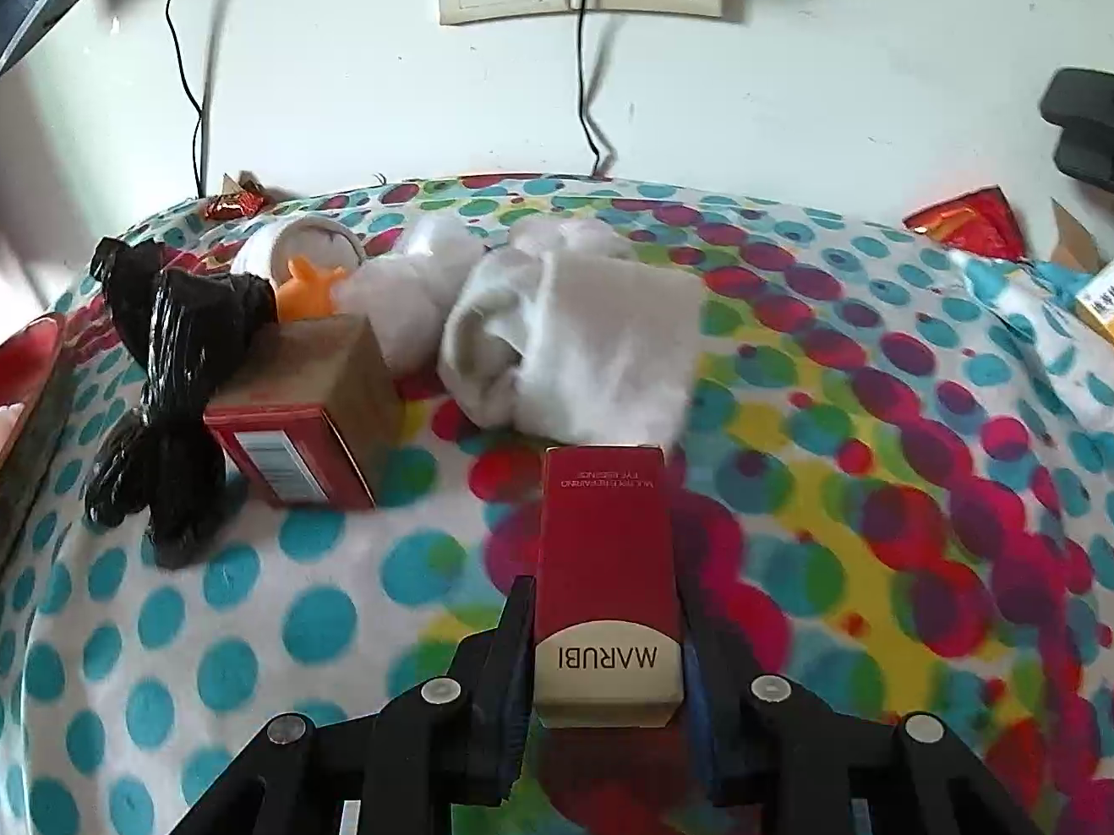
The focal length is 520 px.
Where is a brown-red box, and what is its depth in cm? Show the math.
Location: (606, 601)
Opposite edges: (537, 586), (675, 586)
Span in the image = 675 - 537 = 138 px
Physical span ≈ 2.8 cm
Distance = focal length · physical span / span in the image = 520 · 2.8 / 138 = 10.6 cm
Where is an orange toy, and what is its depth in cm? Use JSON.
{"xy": [306, 296], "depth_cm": 15.3}
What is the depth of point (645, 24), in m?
0.22
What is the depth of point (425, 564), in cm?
13.8
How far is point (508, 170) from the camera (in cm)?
31.2
